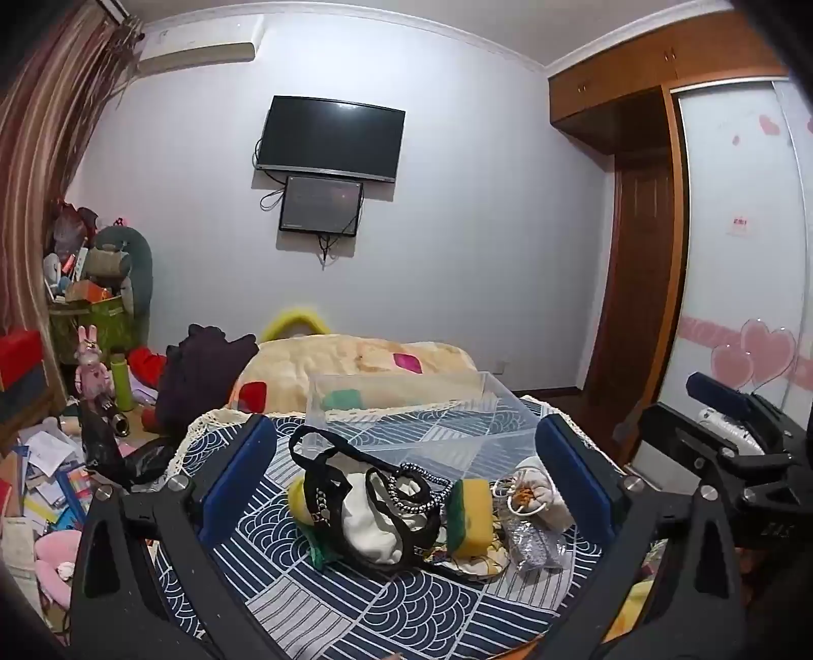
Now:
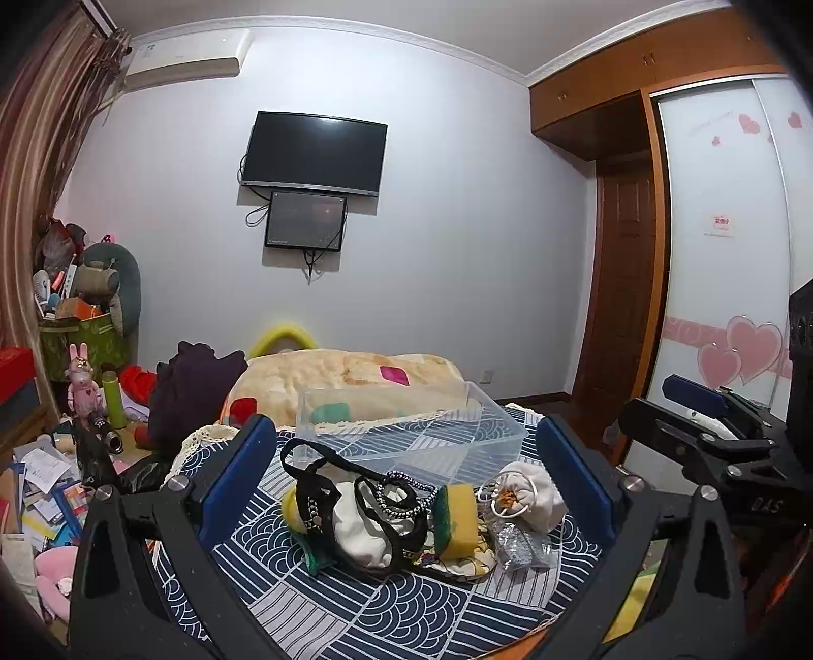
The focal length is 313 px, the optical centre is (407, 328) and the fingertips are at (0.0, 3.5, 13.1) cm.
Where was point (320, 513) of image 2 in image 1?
[329, 506]
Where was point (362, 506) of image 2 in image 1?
[373, 499]
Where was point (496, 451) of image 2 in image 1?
[512, 444]
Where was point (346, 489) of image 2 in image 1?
[357, 481]
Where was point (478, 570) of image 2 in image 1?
[491, 569]
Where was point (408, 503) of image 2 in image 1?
[421, 497]
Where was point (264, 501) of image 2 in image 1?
[271, 490]
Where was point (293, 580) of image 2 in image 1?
[297, 574]
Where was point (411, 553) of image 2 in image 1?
[422, 550]
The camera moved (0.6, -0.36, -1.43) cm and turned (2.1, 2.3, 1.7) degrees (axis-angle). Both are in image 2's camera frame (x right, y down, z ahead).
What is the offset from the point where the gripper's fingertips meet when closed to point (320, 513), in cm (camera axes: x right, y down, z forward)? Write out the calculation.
Match in image 1: (329, 506)
Lens distortion: too large to triangulate
Depth by eye ~ 20.7 cm
Right of the camera ~ -6.7 cm
Down from the camera ~ 14.5 cm
From the fingertips = (right, down, depth) - fingertips = (-6.7, 14.5, 20.7) - (0.0, 3.5, 13.1) = (-6.7, 11.0, 7.6) cm
If I closed now, would that point be between the fingertips? no
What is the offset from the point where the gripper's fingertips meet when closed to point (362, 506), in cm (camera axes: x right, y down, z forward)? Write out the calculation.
Match in image 1: (373, 499)
Lens distortion: too large to triangulate
Depth by eye ~ 23.7 cm
Right of the camera ~ -3.9 cm
Down from the camera ~ 15.4 cm
From the fingertips = (right, down, depth) - fingertips = (-3.9, 15.4, 23.7) - (0.0, 3.5, 13.1) = (-3.9, 11.9, 10.6) cm
If I closed now, would that point be between the fingertips? no
